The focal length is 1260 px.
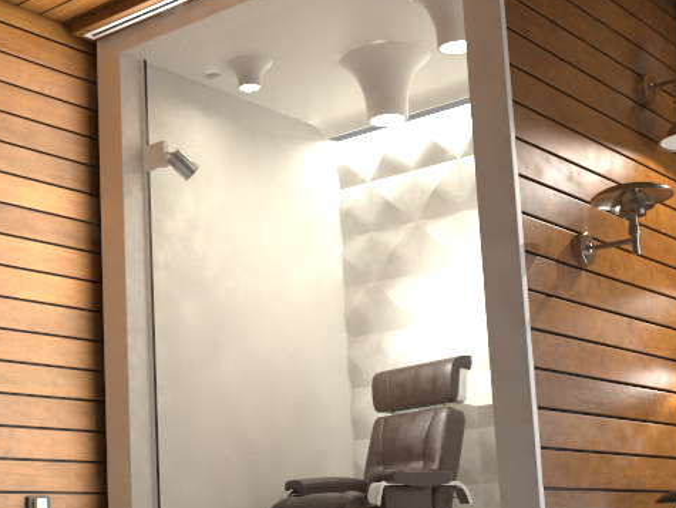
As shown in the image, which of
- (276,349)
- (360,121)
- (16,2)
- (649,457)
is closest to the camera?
(649,457)

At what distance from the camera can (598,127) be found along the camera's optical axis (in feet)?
16.7

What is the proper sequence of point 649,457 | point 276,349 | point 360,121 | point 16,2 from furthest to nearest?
point 360,121, point 276,349, point 16,2, point 649,457

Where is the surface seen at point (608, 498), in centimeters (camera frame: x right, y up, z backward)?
(96, -88, -460)

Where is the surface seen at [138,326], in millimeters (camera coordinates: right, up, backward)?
(-870, -316, -5457)

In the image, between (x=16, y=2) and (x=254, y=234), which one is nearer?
(x=16, y=2)

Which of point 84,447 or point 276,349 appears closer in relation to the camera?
point 84,447

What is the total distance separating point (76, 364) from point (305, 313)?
59.0 inches

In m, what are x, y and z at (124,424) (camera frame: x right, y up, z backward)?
(-0.91, -0.73, -5.32)

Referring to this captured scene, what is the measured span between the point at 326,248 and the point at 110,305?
5.25ft

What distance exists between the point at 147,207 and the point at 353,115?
5.03 feet

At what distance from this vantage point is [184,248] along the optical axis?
19.0 ft

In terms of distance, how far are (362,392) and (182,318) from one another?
1.34m

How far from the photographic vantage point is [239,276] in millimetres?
6101

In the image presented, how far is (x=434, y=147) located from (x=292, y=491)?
197 centimetres

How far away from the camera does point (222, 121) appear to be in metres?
6.21

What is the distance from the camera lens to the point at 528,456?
422 centimetres

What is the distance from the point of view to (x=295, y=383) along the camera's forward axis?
6.32 metres

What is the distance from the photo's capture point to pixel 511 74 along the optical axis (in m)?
4.54

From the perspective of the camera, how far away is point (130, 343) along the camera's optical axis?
540cm

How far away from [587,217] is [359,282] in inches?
83.1

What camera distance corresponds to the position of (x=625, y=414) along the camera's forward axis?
4.84 meters

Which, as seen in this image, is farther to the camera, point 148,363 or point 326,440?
point 326,440
